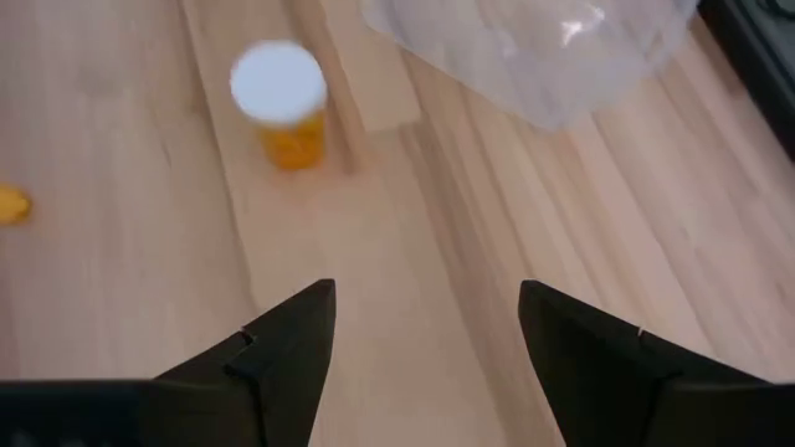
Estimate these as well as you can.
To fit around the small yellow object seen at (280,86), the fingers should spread 1.6in.
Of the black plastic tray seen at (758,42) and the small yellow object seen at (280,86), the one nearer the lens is the small yellow object.
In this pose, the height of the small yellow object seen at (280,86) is 2.6in.
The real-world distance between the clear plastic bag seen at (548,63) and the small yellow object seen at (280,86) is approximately 8.0in.
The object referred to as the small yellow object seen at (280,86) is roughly 2.9in long.
